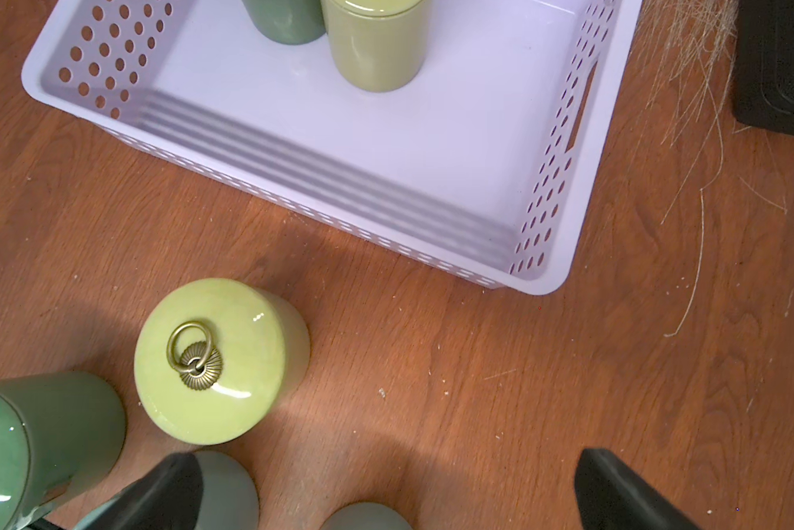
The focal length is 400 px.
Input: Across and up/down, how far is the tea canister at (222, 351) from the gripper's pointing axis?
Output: Left 0.085 m, then down 0.041 m
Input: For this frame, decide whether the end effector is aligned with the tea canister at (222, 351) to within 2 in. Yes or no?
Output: No
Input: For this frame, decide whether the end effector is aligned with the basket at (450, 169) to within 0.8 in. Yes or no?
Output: No
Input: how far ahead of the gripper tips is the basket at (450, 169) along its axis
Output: 0.242 m
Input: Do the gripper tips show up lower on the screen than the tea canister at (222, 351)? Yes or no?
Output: Yes
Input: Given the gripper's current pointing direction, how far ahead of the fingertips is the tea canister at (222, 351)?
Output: 0.092 m
